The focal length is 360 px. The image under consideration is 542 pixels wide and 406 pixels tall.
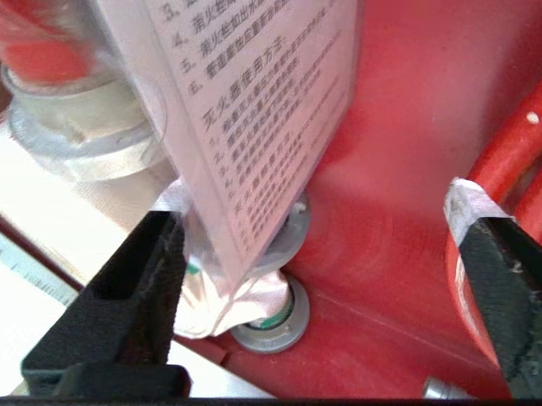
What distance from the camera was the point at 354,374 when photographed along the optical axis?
0.427 m

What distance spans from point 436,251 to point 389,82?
0.164 m

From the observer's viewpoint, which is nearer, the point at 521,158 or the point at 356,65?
the point at 521,158

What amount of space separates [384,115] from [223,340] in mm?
356

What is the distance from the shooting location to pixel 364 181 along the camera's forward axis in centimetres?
28.0

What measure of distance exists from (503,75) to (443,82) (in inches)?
1.13

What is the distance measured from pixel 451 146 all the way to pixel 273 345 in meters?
0.324

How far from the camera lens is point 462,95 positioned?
7.58 inches

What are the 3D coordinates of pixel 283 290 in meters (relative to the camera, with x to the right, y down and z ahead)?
(0.015, 0.101, 0.425)

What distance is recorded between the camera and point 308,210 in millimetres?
280

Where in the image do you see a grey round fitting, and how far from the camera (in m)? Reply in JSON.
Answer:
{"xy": [271, 332], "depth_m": 0.441}

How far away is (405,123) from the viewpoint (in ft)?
0.734

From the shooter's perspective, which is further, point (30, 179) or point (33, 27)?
point (30, 179)

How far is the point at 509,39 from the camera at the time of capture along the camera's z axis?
162mm

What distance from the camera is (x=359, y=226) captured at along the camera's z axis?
32.9 cm

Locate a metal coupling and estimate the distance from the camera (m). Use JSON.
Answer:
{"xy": [79, 129], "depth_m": 0.178}

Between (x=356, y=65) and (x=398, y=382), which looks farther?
(x=398, y=382)

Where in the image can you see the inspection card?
(248,101)

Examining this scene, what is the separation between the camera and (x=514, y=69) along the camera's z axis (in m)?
0.170

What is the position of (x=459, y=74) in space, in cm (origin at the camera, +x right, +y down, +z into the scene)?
(9.9, -6.7, 18.5)
